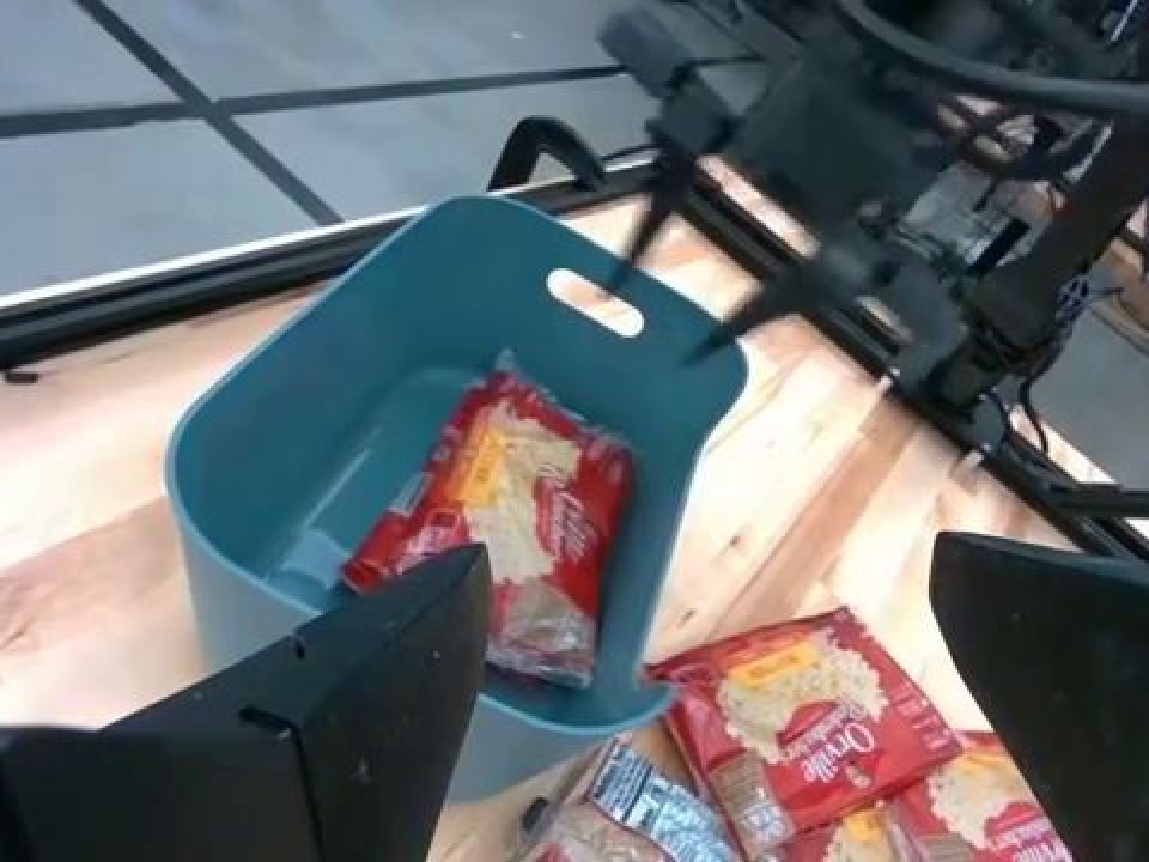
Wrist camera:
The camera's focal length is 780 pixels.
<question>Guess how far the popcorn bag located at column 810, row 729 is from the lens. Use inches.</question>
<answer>approx. 15.7 in</answer>
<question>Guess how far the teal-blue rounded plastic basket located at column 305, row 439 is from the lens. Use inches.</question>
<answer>approx. 14.5 in</answer>
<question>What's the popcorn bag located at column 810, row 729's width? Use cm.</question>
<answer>approx. 10.1 cm</answer>
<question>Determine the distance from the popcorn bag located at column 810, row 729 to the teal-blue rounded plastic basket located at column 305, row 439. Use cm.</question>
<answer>approx. 29.1 cm</answer>
